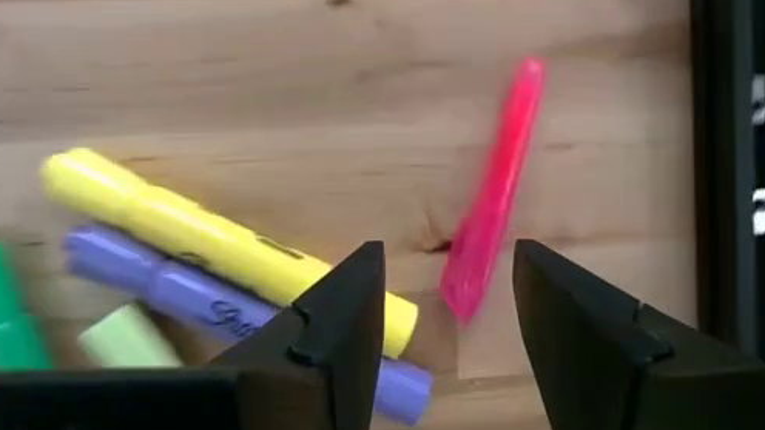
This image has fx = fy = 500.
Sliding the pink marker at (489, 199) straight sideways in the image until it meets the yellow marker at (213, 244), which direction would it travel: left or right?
Left.

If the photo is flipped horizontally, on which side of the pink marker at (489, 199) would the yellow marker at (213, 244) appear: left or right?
Right.

